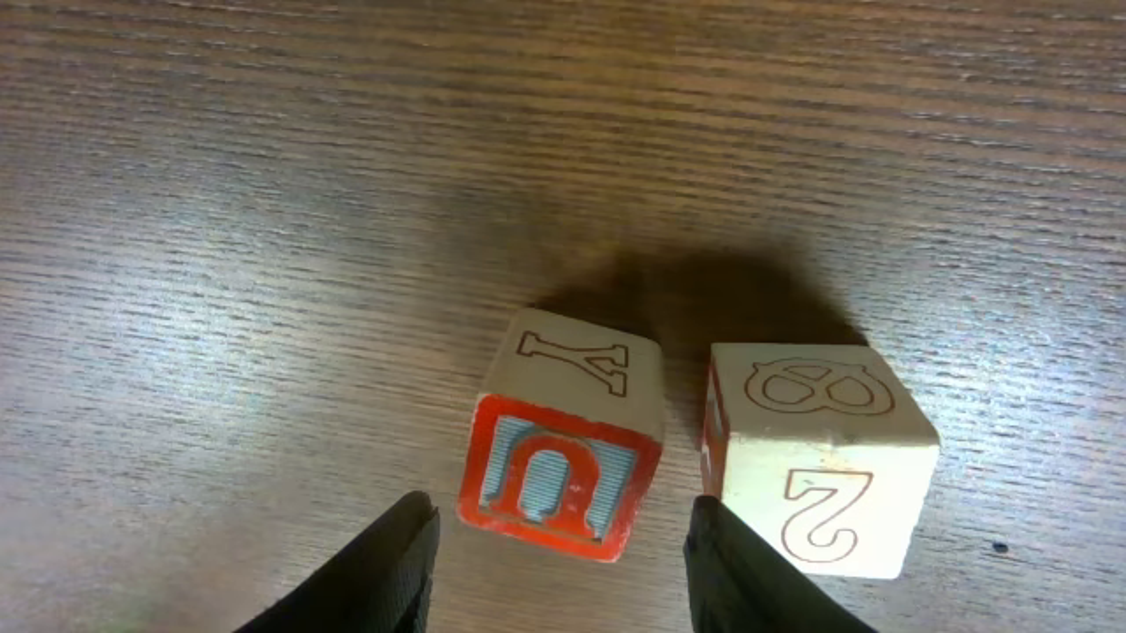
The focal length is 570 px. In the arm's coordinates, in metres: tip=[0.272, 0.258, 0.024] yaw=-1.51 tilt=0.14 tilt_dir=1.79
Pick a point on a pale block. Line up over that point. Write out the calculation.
Pale block: pixel (569, 415)
Going straight down, the gripper lands at: (557, 522)
Offset right in the image ≈ 0.001 m
Offset up in the image ≈ 0.020 m
Image right, in the arm's axes = (cos(yaw), sin(yaw)) = (cos(-1.51), sin(-1.51)) = (0.061, -0.998)
Image up, in the arm's axes = (-sin(yaw), cos(yaw)) = (0.998, 0.061)
Move = offset right × image right + offset up × image up = 0.001 × (0.061, -0.998) + 0.020 × (0.998, 0.061) = (0.020, 0.000) m
Goal = tip + move = (0.272, 0.258) + (0.020, 0.000) = (0.292, 0.258) m
Length of the move = √(0.020² + 0.000²) = 0.02000 m
Already lined up (within 0.02 m)? 0.02000 ≥ 0.02, so no
